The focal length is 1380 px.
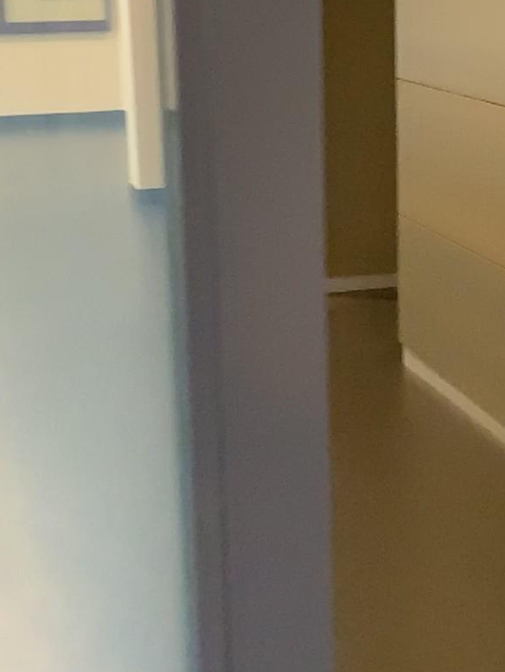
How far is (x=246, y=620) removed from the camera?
37.0 inches

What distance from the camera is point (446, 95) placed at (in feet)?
15.4

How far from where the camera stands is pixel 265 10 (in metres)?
0.81

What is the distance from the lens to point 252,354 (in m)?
0.88

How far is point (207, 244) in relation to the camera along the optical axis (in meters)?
0.86
